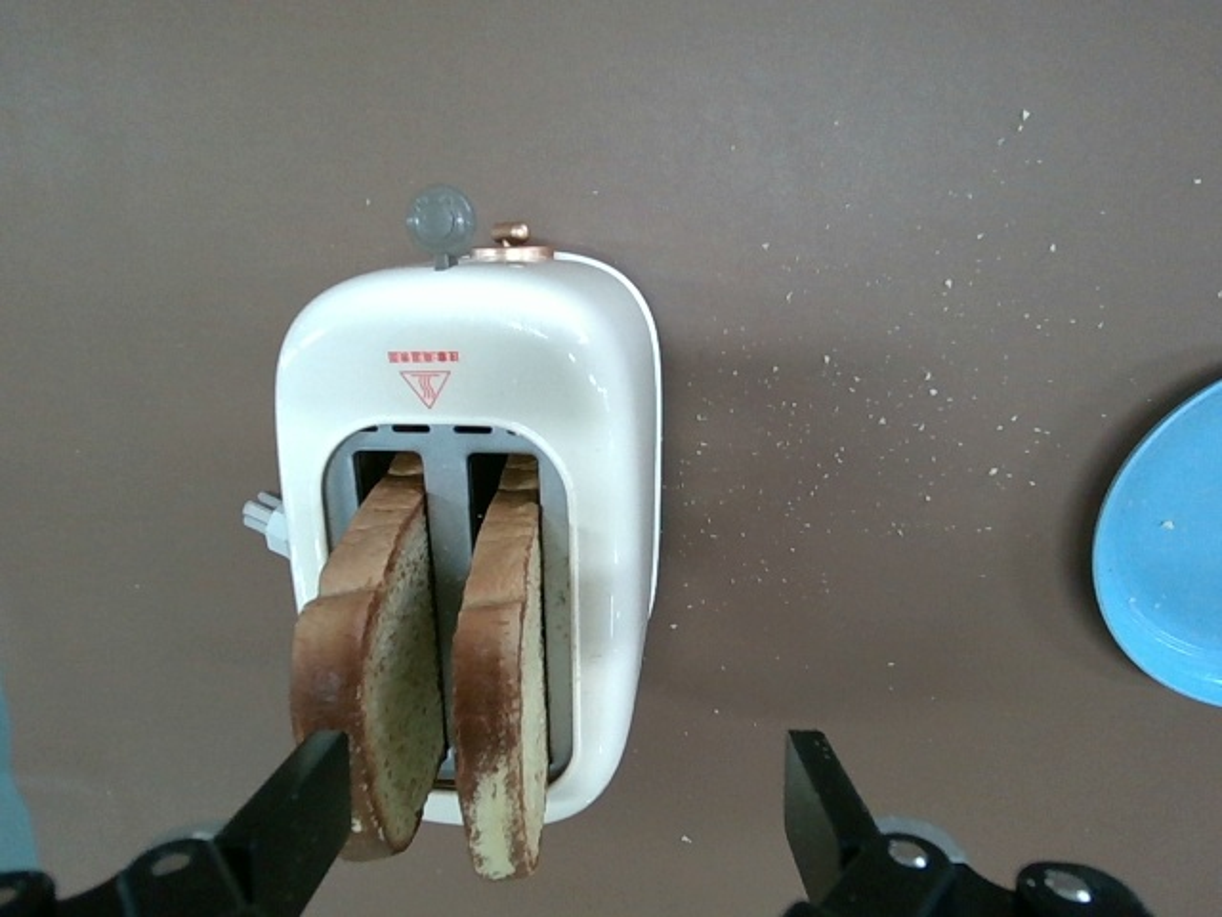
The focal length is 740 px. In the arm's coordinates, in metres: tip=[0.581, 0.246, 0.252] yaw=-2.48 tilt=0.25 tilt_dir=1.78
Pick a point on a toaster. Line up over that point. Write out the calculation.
Toaster: at (468, 383)
Where the gripper would land: (619, 555)
Offset right in the image ≈ -0.048 m
Offset up in the image ≈ 0.061 m
Image right, in the arm's axes = (cos(yaw), sin(yaw)) = (cos(-2.48), sin(-2.48)) = (-0.789, -0.614)
Image up, in the arm's axes = (-sin(yaw), cos(yaw)) = (0.614, -0.789)
Move = offset right * image right + offset up * image up = -0.048 * (-0.789, -0.614) + 0.061 * (0.614, -0.789) = (0.075, -0.019) m
Goal = tip + move = (0.581, 0.246) + (0.075, -0.019) = (0.656, 0.227) m
Distance to move = sqrt(0.075^2 + (-0.019)^2) = 0.077 m
Lined up before the move (within 0.02 m)? 0.077 >= 0.02, so no
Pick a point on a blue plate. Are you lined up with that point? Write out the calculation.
Blue plate: at (1175, 554)
Where the gripper would land: (619, 555)
Offset right in the image ≈ 0.284 m
Offset up in the image ≈ -0.064 m
Image right, in the arm's axes = (cos(yaw), sin(yaw)) = (cos(-2.48), sin(-2.48)) = (-0.789, -0.614)
Image up, in the arm's axes = (-sin(yaw), cos(yaw)) = (0.614, -0.789)
Move = offset right * image right + offset up * image up = 0.284 * (-0.789, -0.614) + (-0.064) * (0.614, -0.789) = (-0.263, -0.124) m
Goal = tip + move = (0.581, 0.246) + (-0.263, -0.124) = (0.318, 0.122) m
Distance to move = sqrt((-0.263)^2 + (-0.124)^2) = 0.291 m
Lined up (within 0.02 m)? 0.291 >= 0.02, so no
